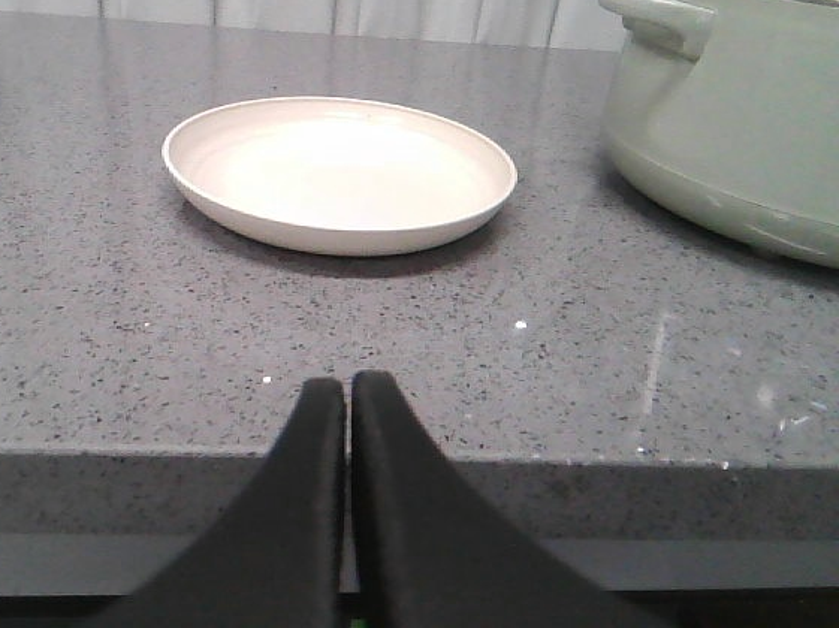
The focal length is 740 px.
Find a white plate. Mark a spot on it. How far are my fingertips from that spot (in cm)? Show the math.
Where the fingertips would meet: at (344, 423), depth ≈ 12.0 cm
White plate: at (325, 175), depth ≈ 44.2 cm
Ahead = object depth - fingertip depth = 44.2 - 12.0 = 32.2 cm
Right of the fingertips ≈ -1.1 cm
Down from the fingertips ≈ -6.7 cm
Total distance = √(ahead² + right² + down²) = √(32.2² + (-1.1)² + (-6.7)²) = 32.9 cm
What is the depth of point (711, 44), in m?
0.368
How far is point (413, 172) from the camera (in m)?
0.454
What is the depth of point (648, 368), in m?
0.304
